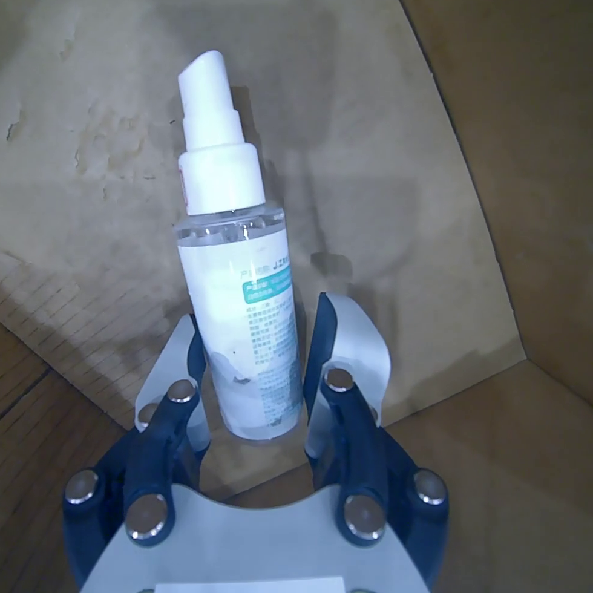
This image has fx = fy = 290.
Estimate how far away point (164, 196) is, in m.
0.118
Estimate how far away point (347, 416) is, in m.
0.078
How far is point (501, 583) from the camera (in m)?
0.098
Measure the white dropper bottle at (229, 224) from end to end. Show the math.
Real size ~ 13.0 cm
Edge pixels: (202, 55), (265, 438)
Size in the image = sqrt((265 - 202)**2 + (438 - 55)**2) = 388 px
